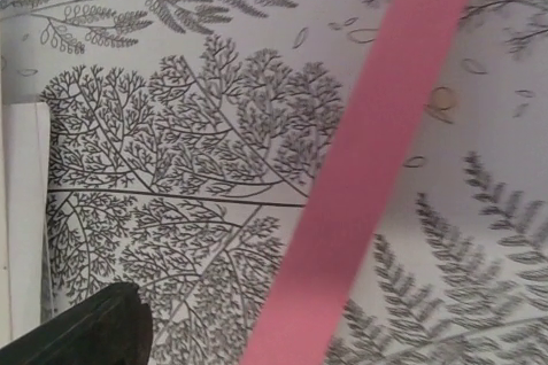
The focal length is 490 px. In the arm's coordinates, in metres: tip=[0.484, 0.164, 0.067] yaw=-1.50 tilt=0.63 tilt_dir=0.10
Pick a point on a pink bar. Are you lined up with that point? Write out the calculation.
Pink bar: at (301, 313)
Spot straight below the gripper: (358, 284)
Offset right in the image ≈ -0.016 m
Offset up in the image ≈ -0.009 m
Image right, in the arm's axes = (cos(yaw), sin(yaw)) = (cos(-1.50), sin(-1.50)) = (0.071, -0.997)
Image up, in the arm's axes = (-sin(yaw), cos(yaw)) = (0.997, 0.071)
Move = offset right * image right + offset up * image up = -0.016 * (0.071, -0.997) + (-0.009) * (0.997, 0.071) = (-0.010, 0.015) m
New position = tip + move = (0.484, 0.164) + (-0.010, 0.015) = (0.474, 0.179) m
Distance to move = sqrt((-0.010)^2 + 0.015^2) = 0.018 m
Lined up (within 0.02 m)? 0.018 < 0.02, so yes
